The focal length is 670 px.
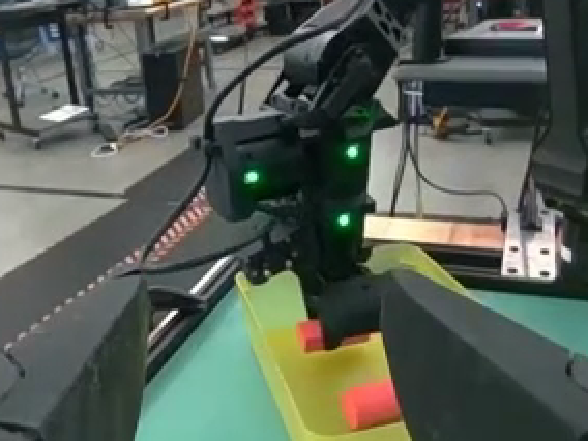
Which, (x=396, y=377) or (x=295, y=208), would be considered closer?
(x=396, y=377)

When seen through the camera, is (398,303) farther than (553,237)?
No

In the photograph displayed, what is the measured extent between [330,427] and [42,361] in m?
0.501

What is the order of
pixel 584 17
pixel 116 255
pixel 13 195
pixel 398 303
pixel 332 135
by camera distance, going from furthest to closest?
pixel 13 195, pixel 116 255, pixel 584 17, pixel 332 135, pixel 398 303

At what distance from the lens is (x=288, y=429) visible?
1.698 ft

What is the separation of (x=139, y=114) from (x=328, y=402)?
4.656 metres

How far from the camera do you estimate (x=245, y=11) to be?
5.654 metres

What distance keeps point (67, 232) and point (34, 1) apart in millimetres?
2181

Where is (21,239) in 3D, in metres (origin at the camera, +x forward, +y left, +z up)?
(3.138, 1.329, -0.093)

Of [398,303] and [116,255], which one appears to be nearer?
[398,303]

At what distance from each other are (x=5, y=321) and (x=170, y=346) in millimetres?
2081

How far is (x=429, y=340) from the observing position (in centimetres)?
9.2

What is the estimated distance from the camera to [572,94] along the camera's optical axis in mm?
623

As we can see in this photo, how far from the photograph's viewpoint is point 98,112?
5046mm

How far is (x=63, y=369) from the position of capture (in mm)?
69

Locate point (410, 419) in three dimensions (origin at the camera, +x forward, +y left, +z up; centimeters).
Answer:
(9.9, -1.6, -2.8)

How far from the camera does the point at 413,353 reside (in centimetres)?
9.7

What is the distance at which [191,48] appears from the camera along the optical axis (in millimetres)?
4850

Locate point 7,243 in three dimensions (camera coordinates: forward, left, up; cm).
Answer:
(309.4, 138.4, -11.3)

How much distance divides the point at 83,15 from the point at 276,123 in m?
4.545

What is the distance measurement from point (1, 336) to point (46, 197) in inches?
55.69

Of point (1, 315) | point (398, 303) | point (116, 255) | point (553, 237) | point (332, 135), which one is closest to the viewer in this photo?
point (398, 303)

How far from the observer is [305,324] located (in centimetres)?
59.4
